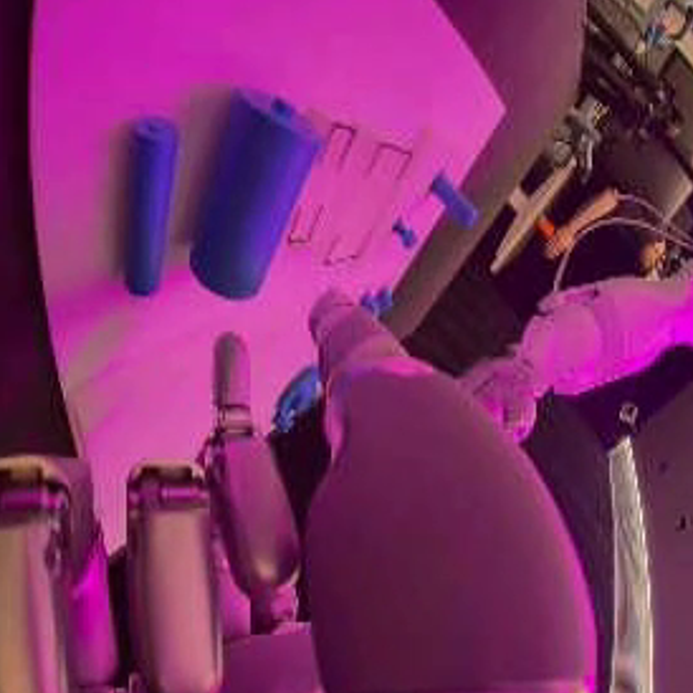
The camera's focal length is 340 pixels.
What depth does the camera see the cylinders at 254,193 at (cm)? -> 11.2
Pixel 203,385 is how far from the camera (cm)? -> 21.1
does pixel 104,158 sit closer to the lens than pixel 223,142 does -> Yes
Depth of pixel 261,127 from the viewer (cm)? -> 10.0
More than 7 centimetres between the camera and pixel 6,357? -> Yes
